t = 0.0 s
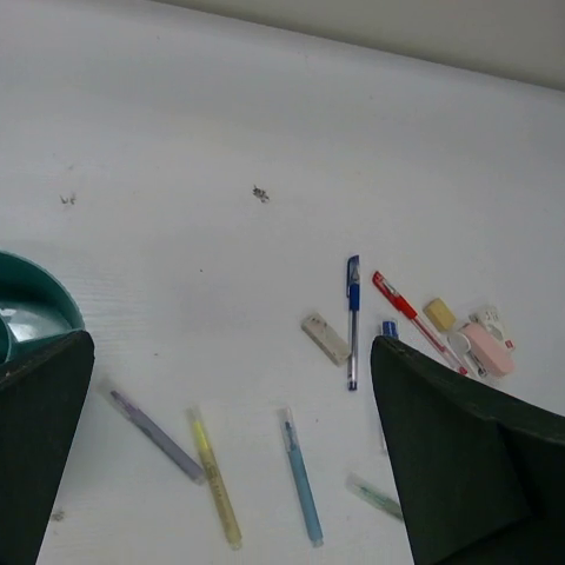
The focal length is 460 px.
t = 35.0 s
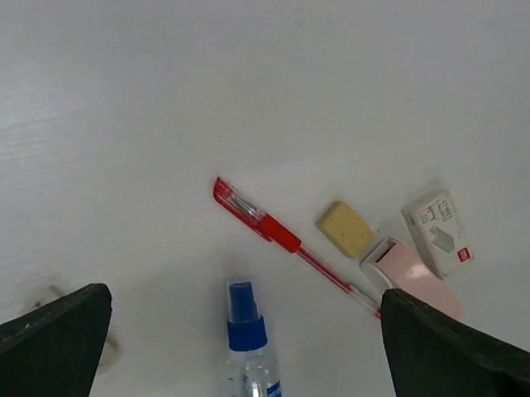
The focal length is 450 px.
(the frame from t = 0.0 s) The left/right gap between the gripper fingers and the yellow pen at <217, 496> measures 1.9 cm to the left.
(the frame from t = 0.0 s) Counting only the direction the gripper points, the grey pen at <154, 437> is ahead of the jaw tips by 6.6 cm.
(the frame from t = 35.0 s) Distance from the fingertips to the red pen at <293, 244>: 13.2 cm.
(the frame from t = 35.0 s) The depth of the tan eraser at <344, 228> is 28.1 cm.
